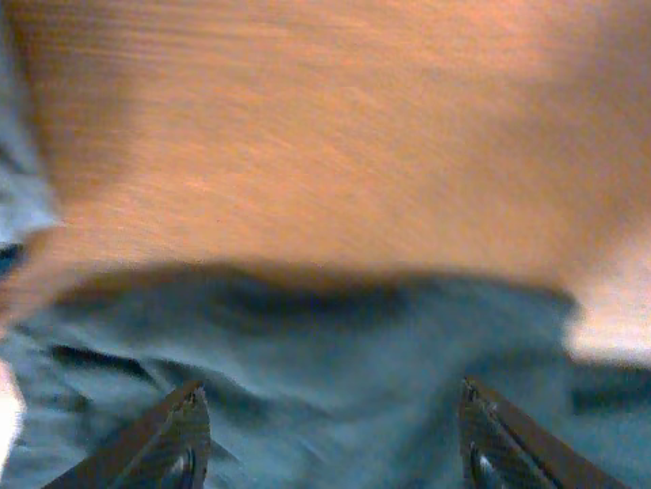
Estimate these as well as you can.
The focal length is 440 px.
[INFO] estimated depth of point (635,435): 267 mm
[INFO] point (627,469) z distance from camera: 268 mm
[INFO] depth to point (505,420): 72 mm
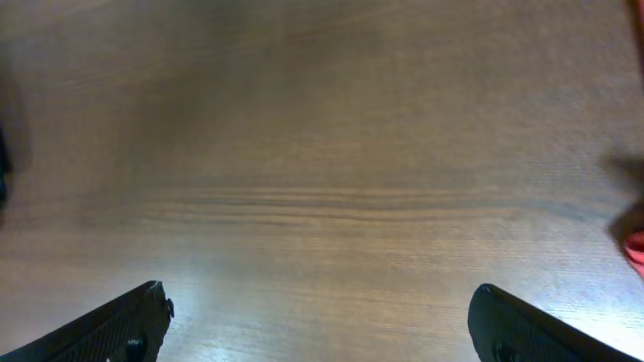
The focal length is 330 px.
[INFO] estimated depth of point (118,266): 403 mm
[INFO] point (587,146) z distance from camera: 234 mm
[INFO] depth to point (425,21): 271 mm
